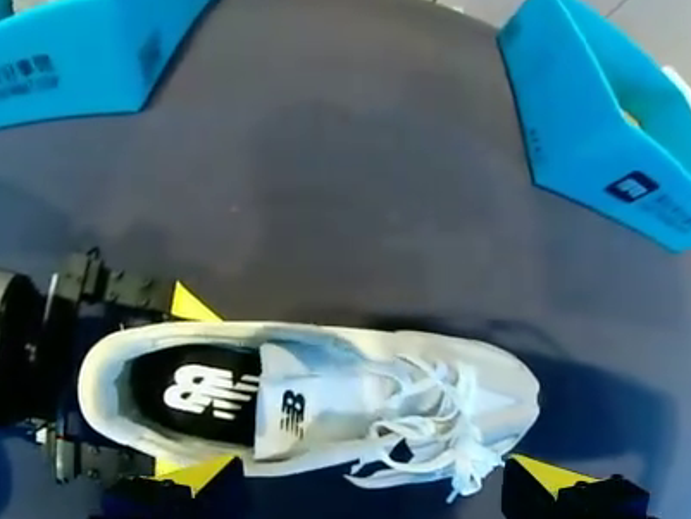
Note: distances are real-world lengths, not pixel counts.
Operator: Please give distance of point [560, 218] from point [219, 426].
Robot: 39.1 centimetres
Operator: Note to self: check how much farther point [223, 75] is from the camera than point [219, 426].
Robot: 12.8 centimetres
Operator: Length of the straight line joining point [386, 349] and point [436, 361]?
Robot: 3.1 centimetres
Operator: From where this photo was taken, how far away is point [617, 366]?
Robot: 32.0 centimetres
